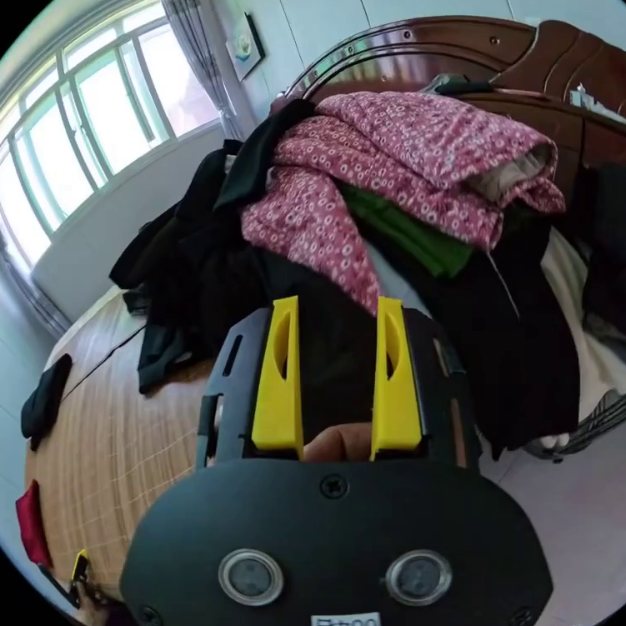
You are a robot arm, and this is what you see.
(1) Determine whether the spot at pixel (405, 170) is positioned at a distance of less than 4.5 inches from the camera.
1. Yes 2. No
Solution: 2
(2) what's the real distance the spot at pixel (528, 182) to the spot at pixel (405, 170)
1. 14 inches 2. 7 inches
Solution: 2
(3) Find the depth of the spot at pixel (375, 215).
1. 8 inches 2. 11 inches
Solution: 2
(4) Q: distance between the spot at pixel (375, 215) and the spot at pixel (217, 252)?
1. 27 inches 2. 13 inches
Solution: 2
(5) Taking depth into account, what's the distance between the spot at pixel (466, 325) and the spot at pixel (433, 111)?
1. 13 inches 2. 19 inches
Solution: 1
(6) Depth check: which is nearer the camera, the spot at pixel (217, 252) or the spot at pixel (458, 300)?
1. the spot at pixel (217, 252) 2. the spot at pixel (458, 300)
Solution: 2
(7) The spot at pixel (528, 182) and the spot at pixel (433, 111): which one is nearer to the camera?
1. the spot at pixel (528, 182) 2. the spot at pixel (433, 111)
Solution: 1
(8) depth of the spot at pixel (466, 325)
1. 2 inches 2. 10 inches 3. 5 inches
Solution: 2
